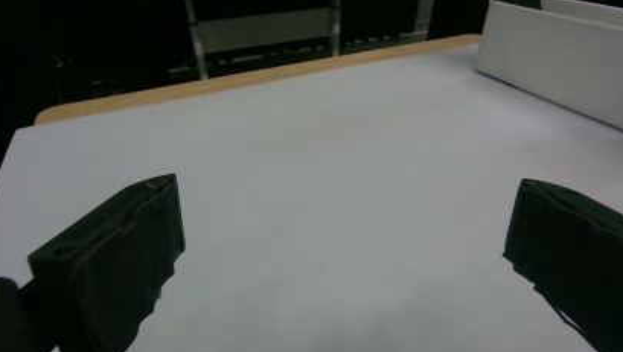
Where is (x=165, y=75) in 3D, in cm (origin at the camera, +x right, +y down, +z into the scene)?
(-71.2, -49.0, 161.1)

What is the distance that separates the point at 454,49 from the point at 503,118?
0.240 metres

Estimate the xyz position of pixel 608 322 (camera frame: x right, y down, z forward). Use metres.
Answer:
(0.060, 0.029, 0.066)

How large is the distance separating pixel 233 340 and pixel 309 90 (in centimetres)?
32.5

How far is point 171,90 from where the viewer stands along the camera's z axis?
0.478 meters

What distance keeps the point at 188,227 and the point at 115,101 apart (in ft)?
0.994

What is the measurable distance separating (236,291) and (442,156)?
22.6 centimetres

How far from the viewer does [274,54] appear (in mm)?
2179

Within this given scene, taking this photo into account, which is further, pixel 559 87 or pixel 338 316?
pixel 559 87

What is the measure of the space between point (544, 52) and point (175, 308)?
0.468 m

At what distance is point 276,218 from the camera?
253 mm

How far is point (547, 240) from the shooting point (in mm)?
78

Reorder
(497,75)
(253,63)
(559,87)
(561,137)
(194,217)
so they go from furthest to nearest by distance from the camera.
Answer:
1. (253,63)
2. (497,75)
3. (559,87)
4. (561,137)
5. (194,217)

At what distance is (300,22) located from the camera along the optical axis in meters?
1.777

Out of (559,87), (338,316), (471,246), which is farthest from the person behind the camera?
(559,87)

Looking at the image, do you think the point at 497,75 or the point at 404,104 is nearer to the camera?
the point at 404,104

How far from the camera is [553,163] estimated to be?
308mm

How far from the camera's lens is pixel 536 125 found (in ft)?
1.191

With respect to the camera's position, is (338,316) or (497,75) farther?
(497,75)

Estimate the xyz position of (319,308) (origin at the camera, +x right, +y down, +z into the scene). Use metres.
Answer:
(0.005, 0.079, 0.195)

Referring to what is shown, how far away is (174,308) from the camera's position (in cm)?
19.5

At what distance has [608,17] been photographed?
1.318 ft

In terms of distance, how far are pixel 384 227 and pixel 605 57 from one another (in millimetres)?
317
